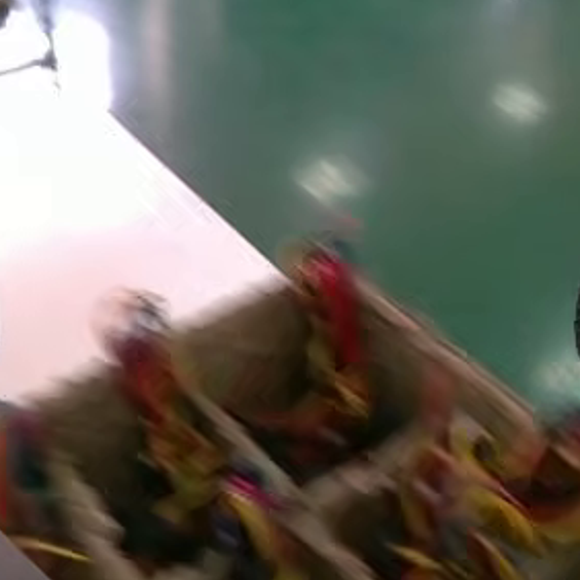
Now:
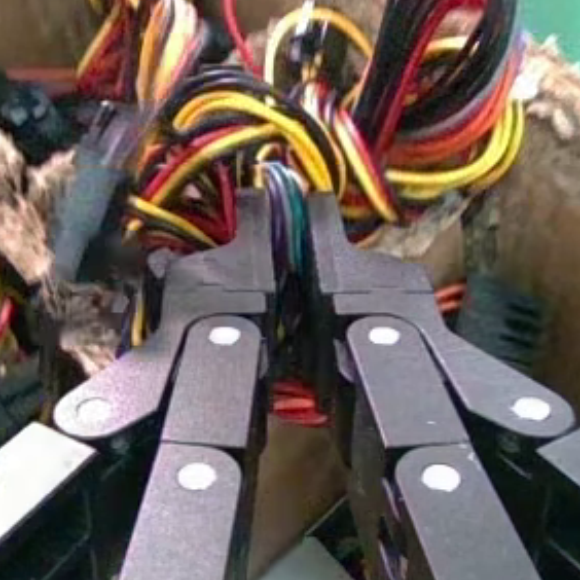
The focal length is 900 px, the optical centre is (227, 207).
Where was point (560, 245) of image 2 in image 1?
out of view
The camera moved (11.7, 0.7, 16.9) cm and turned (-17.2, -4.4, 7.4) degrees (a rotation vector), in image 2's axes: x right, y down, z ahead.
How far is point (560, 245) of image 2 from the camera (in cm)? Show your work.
Same point in image 1: out of view, so can't triangulate
Depth by eye ≈ 20.3 cm
